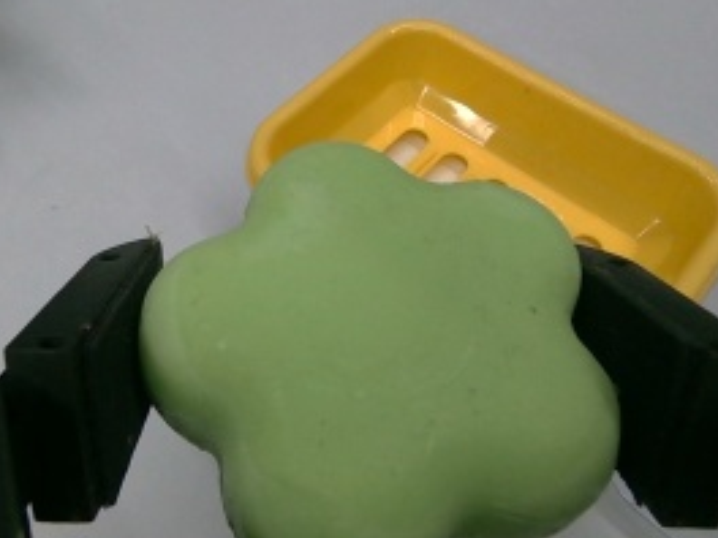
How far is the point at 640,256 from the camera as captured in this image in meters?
0.194

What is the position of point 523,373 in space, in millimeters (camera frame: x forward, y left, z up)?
(74, -20, -13)

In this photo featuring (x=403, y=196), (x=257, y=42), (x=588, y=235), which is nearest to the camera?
(x=403, y=196)

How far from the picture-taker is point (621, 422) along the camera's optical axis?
8.1 cm

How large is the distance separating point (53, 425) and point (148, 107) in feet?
0.656

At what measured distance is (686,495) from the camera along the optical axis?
0.242 ft

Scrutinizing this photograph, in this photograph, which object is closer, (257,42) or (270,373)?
(270,373)

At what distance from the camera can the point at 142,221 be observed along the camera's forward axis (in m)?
0.210

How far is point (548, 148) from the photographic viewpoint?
204 mm

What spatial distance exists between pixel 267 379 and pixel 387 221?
27mm

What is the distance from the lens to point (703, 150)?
22.9 centimetres

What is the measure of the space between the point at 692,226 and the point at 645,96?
84 mm

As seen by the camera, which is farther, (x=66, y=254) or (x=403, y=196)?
(x=66, y=254)

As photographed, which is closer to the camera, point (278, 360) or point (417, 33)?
point (278, 360)

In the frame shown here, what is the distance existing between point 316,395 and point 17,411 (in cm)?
3.4

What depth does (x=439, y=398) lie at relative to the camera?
0.069 m

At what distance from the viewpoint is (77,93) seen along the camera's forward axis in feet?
0.790

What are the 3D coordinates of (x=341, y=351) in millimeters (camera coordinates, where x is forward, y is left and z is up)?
(70, 2, -10)

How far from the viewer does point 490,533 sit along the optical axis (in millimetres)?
72

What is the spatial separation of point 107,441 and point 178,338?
15 millimetres

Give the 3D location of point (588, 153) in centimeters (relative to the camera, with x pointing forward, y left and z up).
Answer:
(19.6, -7.3, 3.7)

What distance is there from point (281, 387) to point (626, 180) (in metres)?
0.162

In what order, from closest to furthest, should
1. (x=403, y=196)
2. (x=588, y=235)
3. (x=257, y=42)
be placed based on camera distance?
(x=403, y=196)
(x=588, y=235)
(x=257, y=42)
